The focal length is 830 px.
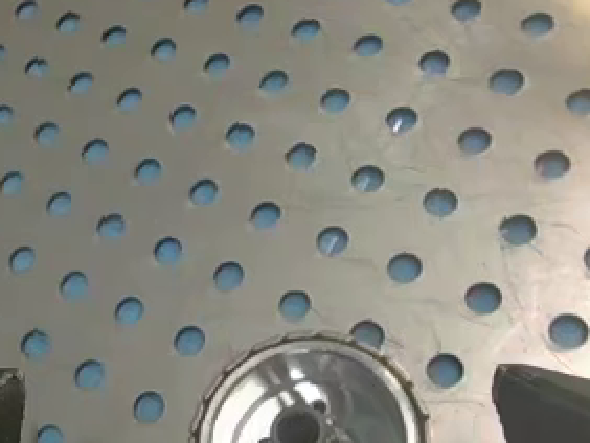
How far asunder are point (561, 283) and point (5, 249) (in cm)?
11.8

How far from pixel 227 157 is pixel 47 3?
80 millimetres

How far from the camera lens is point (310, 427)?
0.127 meters

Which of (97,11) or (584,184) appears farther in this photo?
(97,11)

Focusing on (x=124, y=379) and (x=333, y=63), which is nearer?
(x=124, y=379)

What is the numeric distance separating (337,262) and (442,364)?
30 millimetres

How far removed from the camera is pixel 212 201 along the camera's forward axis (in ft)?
0.590

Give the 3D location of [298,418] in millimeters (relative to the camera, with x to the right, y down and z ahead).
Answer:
(1, 31, 128)

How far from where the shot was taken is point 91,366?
0.534ft

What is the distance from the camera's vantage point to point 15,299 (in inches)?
6.92

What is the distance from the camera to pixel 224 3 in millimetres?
210

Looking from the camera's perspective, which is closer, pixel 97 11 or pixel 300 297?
pixel 300 297

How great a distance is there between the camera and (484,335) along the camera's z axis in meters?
0.152

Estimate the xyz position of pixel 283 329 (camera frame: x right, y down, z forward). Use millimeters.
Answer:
(-2, 21, 159)

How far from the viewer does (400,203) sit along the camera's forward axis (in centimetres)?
17.0

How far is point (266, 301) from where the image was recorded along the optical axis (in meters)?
0.163

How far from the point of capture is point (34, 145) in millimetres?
199

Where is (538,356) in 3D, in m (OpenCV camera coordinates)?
(0.042, 0.024, 0.147)

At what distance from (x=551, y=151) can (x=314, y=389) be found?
0.070 m

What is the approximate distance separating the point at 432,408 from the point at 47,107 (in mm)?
121

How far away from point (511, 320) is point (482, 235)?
19 mm
